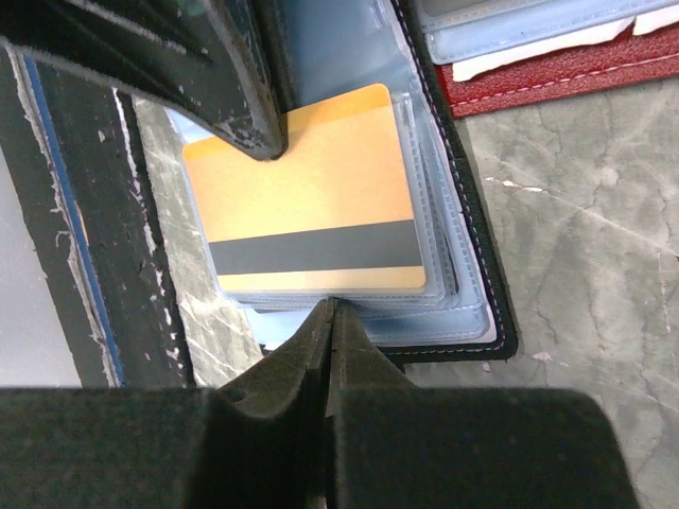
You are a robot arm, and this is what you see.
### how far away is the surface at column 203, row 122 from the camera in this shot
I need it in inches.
5.1

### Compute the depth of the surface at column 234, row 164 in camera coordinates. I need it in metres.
0.147

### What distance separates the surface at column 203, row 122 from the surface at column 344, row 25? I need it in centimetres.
4.6

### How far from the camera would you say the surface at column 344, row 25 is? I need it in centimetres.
11.8

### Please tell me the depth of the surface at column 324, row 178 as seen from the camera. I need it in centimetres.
13.3

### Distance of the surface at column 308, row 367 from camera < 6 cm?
No.

